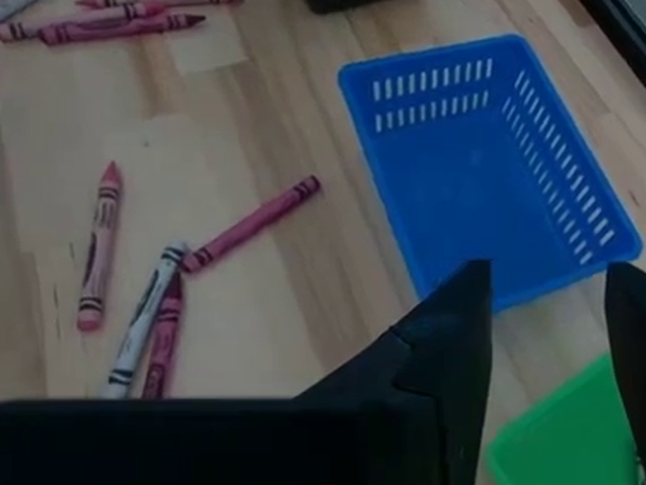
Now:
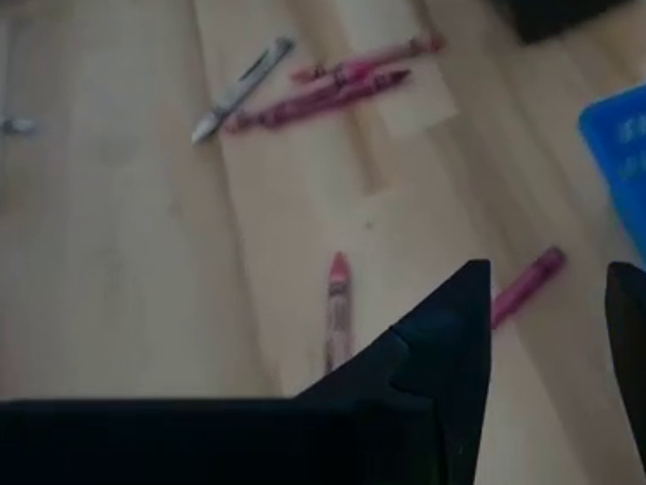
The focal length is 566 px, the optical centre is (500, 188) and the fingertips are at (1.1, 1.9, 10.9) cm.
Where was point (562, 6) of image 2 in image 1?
out of view
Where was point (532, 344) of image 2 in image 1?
[284, 248]
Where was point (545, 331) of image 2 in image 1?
[296, 240]
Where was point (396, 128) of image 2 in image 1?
[185, 64]
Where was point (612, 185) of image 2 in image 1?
[361, 134]
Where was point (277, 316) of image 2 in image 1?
[39, 213]
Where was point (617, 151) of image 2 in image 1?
[368, 107]
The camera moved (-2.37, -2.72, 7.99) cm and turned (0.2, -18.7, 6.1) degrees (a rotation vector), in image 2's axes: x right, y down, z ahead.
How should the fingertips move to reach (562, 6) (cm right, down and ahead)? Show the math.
Match in image 1: out of view, so can't triangulate
Depth ≈ 30.8 cm
Right of the camera = (x − centre x) × depth ÷ focal length = (562 − 500) × 30.8 ÷ 566 = 3.4 cm
Down from the camera = (y − centre y) × depth ÷ focal length = (6 − 188) × 30.8 ÷ 566 = -9.9 cm
Offset = (right, down, depth) − fingertips = (3.4, -9.9, 30.8) − (1.1, 1.9, 10.9) = (2.3, -11.8, 19.9) cm
Would the fingertips close on that exact spot? no
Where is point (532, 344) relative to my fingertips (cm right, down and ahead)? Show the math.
Match in image 1: (284, 248)
Lens distortion: small
Without the rotation = (284, 248) rotated by (-0.2, 18.7, -6.1) degrees = (485, 258)
Parallax in y = 258 − 344 = -86 px
Pixels from centre = 258 − 188 = 70 px
Depth = (focal length × move down − pixels from centre × move ahead) ÷ parallax = (566 × (-2.72) − 70 × 7.99) ÷ (-86) = (-1539.52 − 559.3) ÷ (-86) = -2098.82 ÷ (-86) = 24.4 cm
Right of the camera = (x − centre x) × depth ÷ focal length = (532 − 500) × 24.4 ÷ 566 = 1.4 cm
Down from the camera = (y − centre y) × depth ÷ focal length = (344 − 188) × 24.4 ÷ 566 = 6.7 cm
Offset = (right, down, depth) − fingertips = (1.4, 6.7, 24.4) − (1.1, 1.9, 10.9) = (0.3, 4.8, 13.5) cm
Would the fingertips close on that exact spot? no
